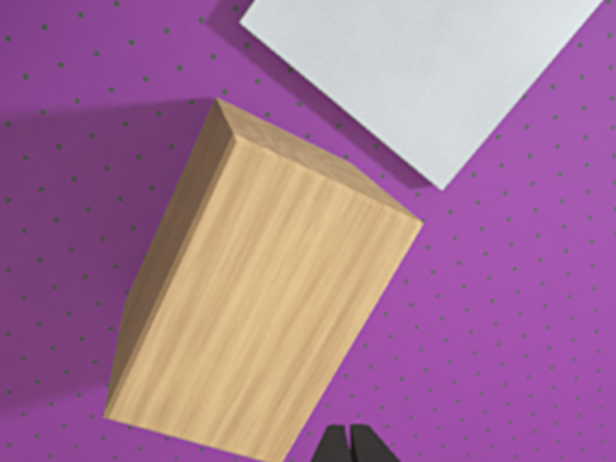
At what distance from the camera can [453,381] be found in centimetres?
23.5

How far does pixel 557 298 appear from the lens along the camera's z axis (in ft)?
0.758

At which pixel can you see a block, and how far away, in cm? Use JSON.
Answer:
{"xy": [252, 288], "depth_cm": 13.0}

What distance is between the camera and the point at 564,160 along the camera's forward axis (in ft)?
0.690

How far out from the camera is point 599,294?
0.771 ft

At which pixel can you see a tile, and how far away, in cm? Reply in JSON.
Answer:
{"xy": [432, 5], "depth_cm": 17.5}

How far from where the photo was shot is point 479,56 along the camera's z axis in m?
0.184

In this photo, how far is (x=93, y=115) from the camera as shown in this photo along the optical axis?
17.1cm

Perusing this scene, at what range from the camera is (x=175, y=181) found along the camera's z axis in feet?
0.600

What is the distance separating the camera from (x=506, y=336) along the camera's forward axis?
233 millimetres
